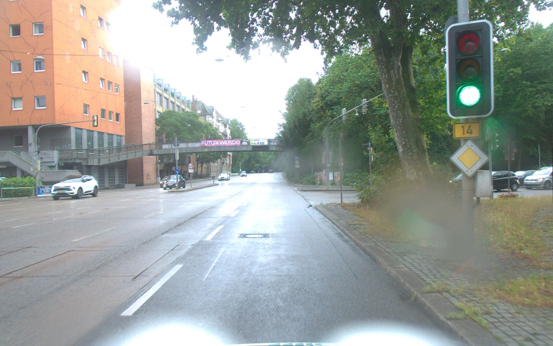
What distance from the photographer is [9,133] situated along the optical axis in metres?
56.1

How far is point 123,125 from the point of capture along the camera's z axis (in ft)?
224

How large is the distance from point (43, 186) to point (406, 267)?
40.8 m

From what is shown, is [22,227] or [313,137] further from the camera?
[313,137]

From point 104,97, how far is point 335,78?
103 feet

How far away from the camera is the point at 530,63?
58354 mm

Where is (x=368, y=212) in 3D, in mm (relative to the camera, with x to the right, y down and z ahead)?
(3031, 1399, 16169)

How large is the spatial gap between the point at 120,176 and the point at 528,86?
54.3 m

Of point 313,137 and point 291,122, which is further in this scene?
point 291,122

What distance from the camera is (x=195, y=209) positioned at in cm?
2085

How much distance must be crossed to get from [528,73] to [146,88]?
5617 cm

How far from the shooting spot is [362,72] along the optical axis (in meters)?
50.5

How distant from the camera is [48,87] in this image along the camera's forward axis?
170 ft

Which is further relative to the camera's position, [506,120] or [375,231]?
[506,120]

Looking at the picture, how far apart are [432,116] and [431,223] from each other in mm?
9682

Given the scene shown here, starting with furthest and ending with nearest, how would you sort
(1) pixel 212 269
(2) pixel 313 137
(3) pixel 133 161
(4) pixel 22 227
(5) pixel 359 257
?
1. (3) pixel 133 161
2. (2) pixel 313 137
3. (4) pixel 22 227
4. (5) pixel 359 257
5. (1) pixel 212 269

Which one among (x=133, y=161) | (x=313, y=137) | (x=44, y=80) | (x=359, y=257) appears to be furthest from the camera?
(x=133, y=161)

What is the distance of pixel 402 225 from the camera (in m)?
11.4

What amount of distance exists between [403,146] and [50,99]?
45.5 meters

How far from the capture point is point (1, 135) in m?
56.2

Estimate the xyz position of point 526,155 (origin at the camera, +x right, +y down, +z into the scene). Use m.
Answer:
(31.91, -1.83, 60.41)

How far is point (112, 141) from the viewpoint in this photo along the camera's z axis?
65416mm

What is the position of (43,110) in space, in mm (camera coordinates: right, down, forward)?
(-26733, -6392, 52220)
